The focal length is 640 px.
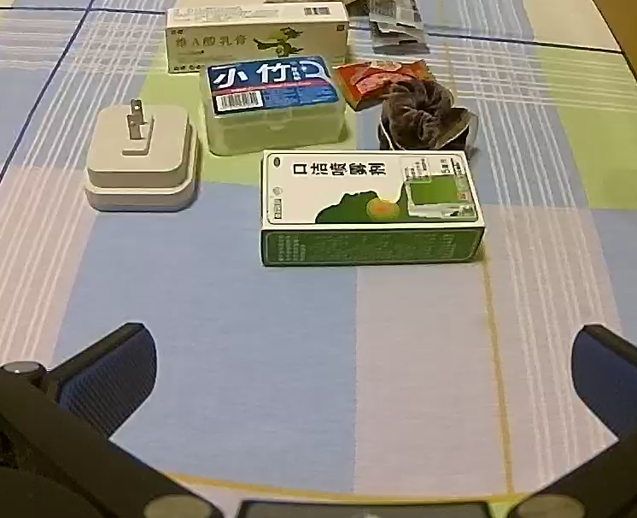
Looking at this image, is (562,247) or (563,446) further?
(562,247)

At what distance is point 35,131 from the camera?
39.2cm

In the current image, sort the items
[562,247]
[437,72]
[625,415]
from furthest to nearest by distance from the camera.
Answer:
[437,72]
[562,247]
[625,415]

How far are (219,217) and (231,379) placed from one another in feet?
0.330

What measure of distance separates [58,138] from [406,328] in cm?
25.1

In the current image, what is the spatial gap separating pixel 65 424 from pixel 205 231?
10.84 inches

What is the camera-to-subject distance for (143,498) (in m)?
0.067

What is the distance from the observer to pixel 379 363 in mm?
313

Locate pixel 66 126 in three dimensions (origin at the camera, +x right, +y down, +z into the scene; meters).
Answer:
(-0.170, -0.084, 0.397)

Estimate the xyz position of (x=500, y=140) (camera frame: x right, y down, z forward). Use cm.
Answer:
(12.2, -7.8, 41.1)

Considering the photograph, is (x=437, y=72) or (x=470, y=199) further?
(x=437, y=72)

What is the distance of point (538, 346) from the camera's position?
12.62 inches

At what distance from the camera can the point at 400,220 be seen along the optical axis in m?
0.326

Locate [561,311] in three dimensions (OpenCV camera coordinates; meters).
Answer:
(0.133, 0.031, 0.334)

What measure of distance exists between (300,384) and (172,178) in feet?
0.434

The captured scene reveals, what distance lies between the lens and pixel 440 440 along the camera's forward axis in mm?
290

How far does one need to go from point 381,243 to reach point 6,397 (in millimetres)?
259

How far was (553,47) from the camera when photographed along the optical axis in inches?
18.80

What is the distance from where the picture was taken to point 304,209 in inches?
12.85

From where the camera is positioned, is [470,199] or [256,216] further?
[256,216]

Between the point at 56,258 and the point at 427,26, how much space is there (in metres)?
0.332

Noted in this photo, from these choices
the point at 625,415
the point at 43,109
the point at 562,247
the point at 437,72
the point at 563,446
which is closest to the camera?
the point at 625,415

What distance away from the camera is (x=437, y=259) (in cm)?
34.5
